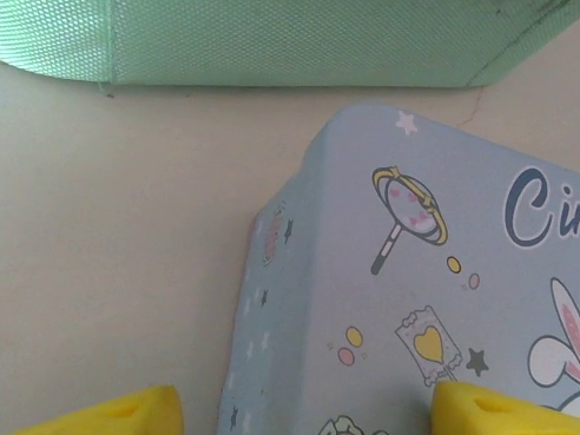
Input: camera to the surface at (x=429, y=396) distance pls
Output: 8.9 cm
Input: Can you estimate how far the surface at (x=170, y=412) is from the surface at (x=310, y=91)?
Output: 14.5 cm
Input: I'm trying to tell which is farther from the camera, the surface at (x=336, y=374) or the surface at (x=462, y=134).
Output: the surface at (x=462, y=134)
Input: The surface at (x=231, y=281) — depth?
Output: 16.1 cm
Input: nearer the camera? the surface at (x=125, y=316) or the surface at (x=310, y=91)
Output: the surface at (x=125, y=316)
